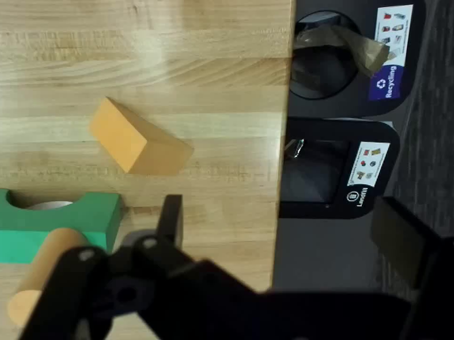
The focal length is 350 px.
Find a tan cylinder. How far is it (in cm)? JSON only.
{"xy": [64, 239], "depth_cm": 29.0}
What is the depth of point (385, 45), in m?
0.72
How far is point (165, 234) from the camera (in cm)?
12.3
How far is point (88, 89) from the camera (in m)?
0.33
